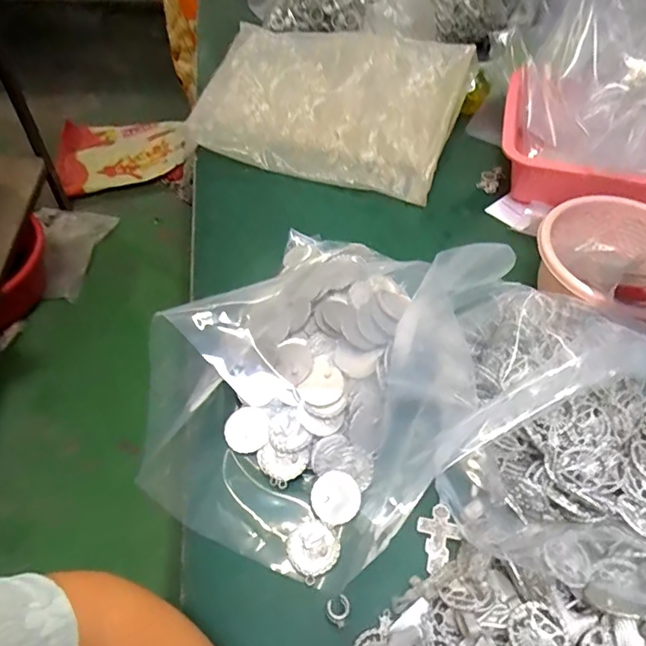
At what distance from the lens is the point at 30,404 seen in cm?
110.4

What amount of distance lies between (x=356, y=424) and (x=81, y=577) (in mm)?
209

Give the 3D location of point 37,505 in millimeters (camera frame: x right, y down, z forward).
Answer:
(-563, 360, 996)

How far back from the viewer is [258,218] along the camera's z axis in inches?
25.30

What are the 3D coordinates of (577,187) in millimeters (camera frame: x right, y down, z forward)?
(288, -153, 572)

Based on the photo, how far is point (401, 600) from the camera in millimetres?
341

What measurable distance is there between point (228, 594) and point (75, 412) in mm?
885

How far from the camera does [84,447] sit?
105.4cm

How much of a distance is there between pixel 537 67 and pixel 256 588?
670 millimetres

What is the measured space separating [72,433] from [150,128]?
0.98m

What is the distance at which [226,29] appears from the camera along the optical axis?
917 millimetres

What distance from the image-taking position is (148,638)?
0.933 ft

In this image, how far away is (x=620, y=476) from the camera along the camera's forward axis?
14.62 inches

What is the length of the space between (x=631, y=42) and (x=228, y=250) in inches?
20.64

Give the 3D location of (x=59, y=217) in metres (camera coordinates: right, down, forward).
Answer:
(-0.764, -0.305, 1.468)

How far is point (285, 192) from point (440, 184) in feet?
0.65

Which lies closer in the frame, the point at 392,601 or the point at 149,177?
the point at 392,601

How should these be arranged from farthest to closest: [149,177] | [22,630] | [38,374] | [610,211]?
[149,177], [38,374], [610,211], [22,630]

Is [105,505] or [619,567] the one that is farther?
[105,505]

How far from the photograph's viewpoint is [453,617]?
1.104ft

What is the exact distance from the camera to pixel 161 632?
0.944 ft

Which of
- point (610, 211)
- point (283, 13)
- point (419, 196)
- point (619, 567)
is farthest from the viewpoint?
point (283, 13)

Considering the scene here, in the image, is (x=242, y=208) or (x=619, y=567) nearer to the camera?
(x=619, y=567)
